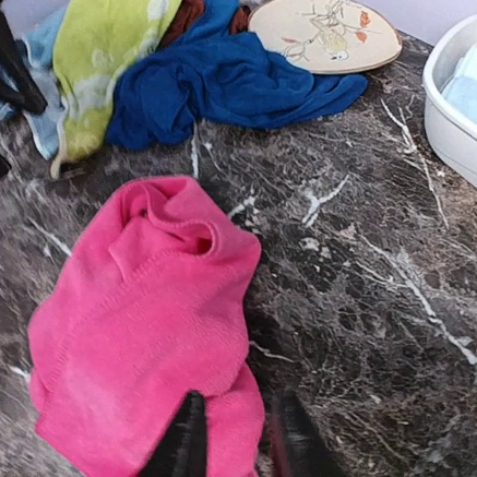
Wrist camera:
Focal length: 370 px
To bring the tool in line with the pink towel @ (141, 324), nudge it left.
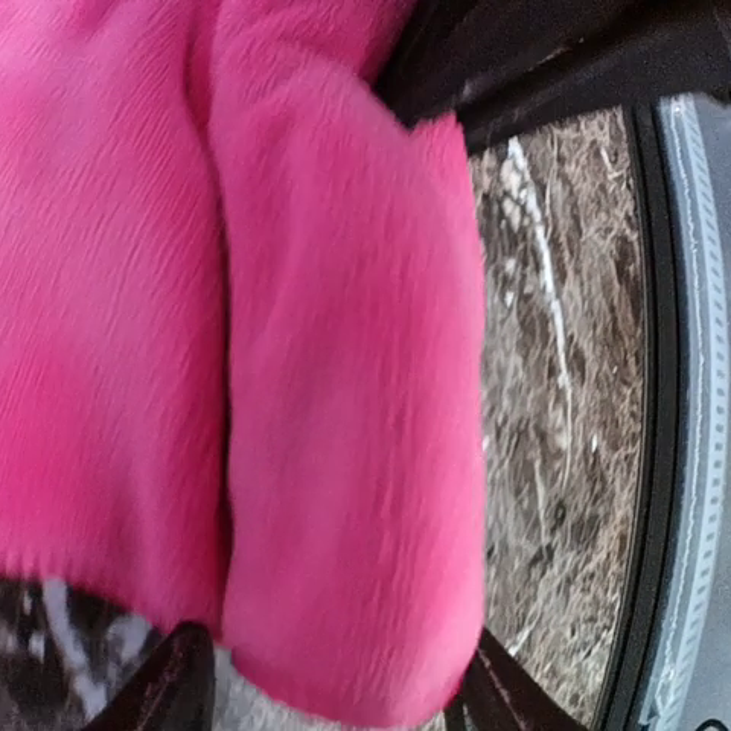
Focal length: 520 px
To bring the tool in line with the pink towel @ (162, 277), nudge it left.
